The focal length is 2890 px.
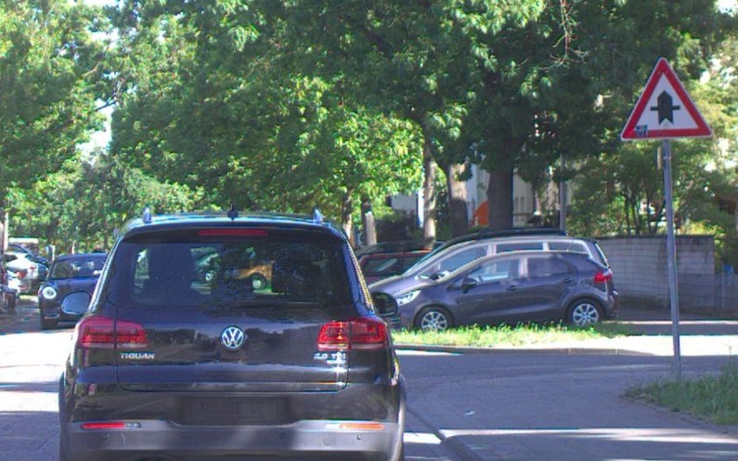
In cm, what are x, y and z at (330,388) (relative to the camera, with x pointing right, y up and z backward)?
(-19, -78, -1432)

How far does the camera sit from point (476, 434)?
22335 millimetres

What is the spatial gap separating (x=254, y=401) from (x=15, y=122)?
52.4 meters

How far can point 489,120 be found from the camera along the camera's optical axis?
5872cm

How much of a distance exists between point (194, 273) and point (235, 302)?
0.26 m

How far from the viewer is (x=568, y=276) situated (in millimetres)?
49258

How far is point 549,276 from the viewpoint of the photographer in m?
49.2

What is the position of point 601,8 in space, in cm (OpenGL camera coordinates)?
(428, 405, -5348)

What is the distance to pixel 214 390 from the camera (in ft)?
46.5

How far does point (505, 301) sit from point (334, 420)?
3499 centimetres

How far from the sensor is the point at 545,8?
49.8 meters

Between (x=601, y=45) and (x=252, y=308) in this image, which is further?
(x=601, y=45)

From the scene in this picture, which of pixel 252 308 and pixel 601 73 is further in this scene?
pixel 601 73

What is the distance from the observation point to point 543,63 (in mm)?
54395

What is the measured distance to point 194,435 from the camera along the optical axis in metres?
14.2

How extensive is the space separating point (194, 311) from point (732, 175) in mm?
51647

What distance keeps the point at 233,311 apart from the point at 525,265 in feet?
115

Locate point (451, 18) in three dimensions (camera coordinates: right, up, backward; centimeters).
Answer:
(161, 411, -5676)

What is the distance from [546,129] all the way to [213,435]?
43.6 metres

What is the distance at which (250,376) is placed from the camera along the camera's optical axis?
1419cm
